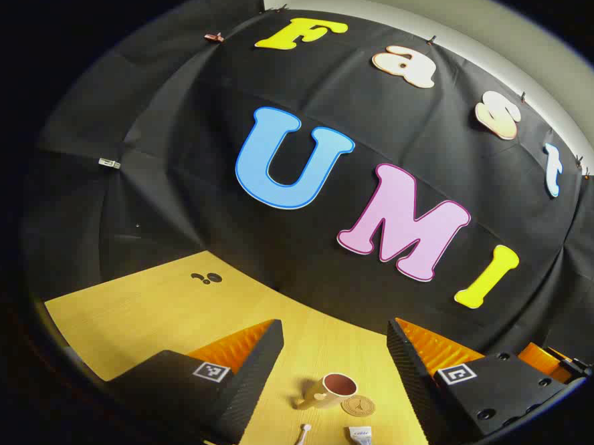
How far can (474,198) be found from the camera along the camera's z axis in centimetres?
48.8

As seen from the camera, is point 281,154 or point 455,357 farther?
point 281,154

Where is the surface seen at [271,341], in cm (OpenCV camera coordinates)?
(-2.0, 8.6, 11.7)

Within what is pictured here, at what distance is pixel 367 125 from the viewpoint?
21.38 inches

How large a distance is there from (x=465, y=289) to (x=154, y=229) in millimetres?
1168

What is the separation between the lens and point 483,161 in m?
0.46

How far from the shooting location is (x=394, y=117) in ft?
1.72

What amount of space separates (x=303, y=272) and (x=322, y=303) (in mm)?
156

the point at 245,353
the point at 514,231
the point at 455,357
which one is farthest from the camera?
the point at 514,231

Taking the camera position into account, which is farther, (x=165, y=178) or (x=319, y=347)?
(x=165, y=178)

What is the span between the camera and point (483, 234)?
0.50 m

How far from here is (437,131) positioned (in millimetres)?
496

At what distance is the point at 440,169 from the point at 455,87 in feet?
1.20

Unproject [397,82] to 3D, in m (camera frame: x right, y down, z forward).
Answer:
(0.287, -0.520, 0.491)

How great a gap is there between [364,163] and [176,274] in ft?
2.21

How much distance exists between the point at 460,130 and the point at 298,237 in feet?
2.15

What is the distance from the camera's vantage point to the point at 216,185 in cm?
68.4

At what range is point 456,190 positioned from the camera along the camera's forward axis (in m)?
0.51

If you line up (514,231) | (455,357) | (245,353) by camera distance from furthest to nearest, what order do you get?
(514,231) → (245,353) → (455,357)

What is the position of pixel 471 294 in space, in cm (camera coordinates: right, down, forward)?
(61.7, 30.2, 54.3)

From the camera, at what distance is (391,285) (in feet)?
2.07

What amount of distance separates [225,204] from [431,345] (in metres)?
0.71
